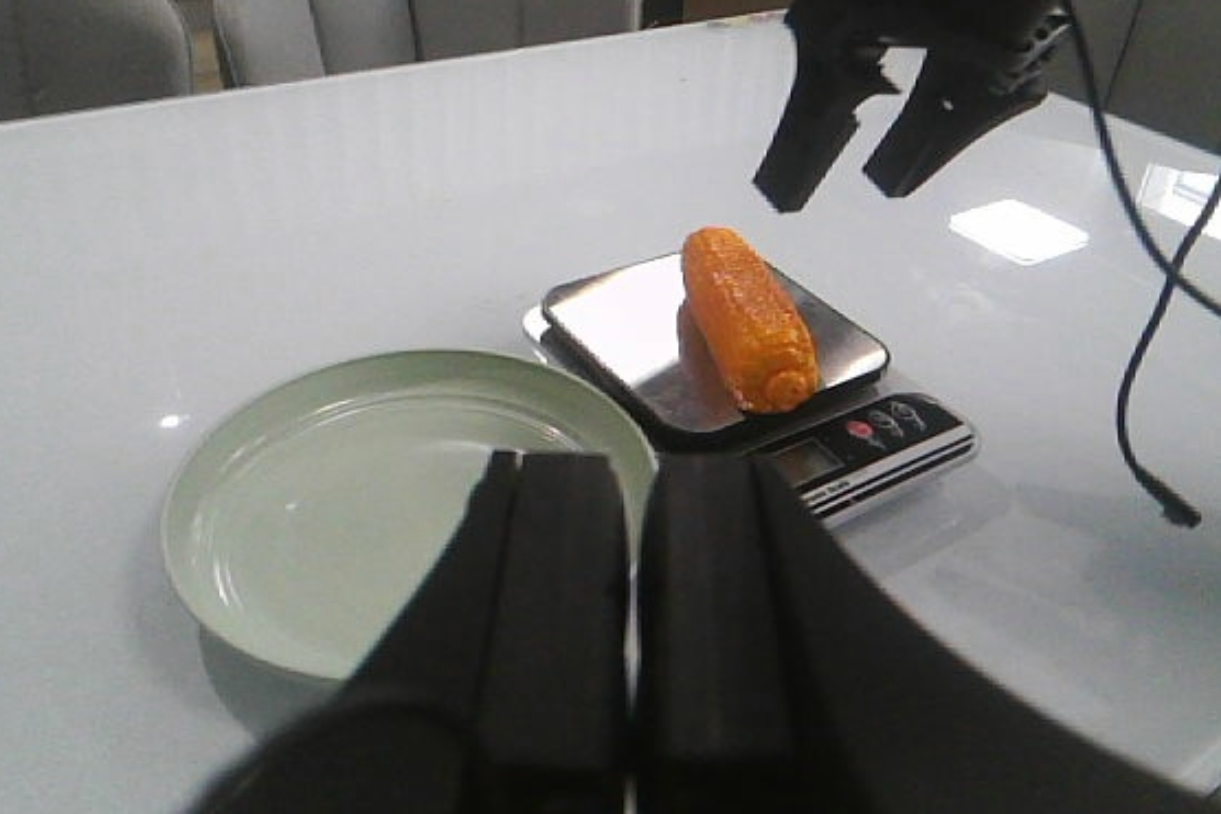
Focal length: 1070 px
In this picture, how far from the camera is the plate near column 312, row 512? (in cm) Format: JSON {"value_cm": 45.3}
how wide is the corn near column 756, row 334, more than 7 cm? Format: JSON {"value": false}
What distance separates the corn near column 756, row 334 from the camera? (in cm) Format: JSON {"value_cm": 47.4}
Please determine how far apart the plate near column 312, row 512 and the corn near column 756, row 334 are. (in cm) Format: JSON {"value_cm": 20.3}
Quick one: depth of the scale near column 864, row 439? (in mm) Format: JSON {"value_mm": 497}
